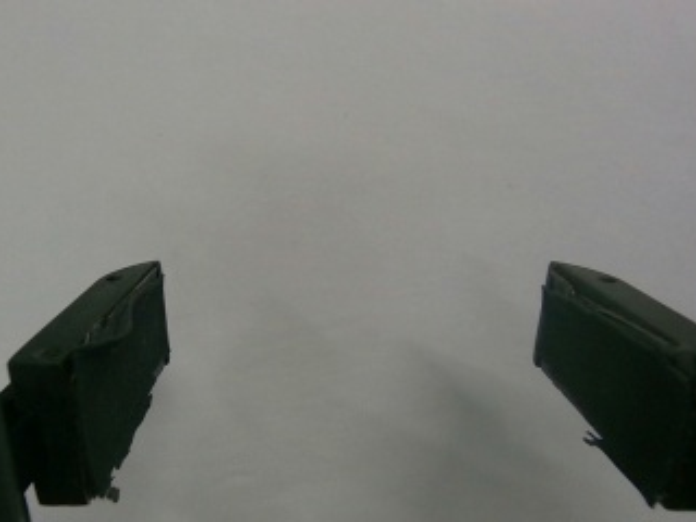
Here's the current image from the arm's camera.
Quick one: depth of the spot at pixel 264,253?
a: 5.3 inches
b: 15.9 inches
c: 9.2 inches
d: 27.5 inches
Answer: a
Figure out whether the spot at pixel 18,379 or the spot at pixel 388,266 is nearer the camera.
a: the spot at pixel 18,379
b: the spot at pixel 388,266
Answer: a
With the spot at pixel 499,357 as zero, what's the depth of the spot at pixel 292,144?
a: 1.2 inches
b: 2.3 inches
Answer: a
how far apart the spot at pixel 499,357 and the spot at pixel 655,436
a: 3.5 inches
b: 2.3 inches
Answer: b
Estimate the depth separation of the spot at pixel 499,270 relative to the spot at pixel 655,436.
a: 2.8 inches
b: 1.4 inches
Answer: a
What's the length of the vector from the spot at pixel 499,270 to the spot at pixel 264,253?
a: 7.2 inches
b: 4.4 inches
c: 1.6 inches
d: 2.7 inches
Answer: d
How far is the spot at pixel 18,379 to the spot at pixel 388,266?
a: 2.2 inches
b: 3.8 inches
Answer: b
